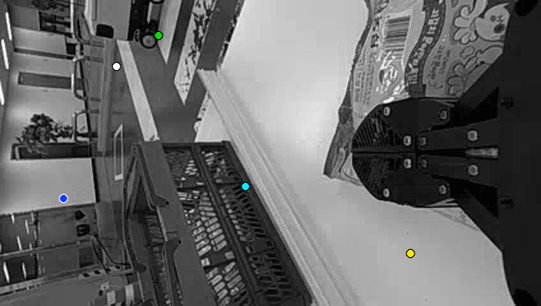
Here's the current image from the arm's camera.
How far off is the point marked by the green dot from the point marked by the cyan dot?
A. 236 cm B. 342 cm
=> B
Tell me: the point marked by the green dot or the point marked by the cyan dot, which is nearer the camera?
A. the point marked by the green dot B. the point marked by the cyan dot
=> B
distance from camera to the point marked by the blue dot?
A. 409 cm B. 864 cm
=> B
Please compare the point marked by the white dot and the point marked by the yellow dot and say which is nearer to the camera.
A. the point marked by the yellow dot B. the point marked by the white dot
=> A
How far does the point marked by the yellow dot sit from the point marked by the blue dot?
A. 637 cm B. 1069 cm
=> B
